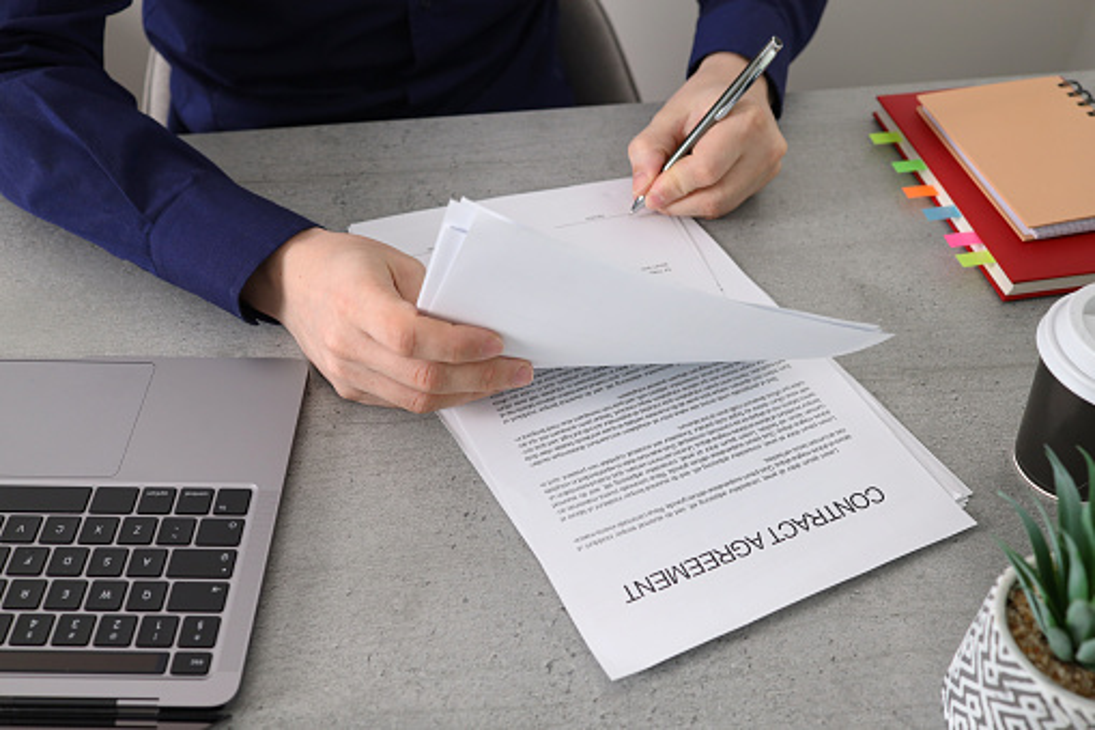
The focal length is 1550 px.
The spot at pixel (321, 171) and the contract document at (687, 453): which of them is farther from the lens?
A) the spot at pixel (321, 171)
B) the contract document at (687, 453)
A)
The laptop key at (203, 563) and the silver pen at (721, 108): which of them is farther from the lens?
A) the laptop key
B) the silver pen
B)
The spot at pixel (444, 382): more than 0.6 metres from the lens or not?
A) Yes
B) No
A)
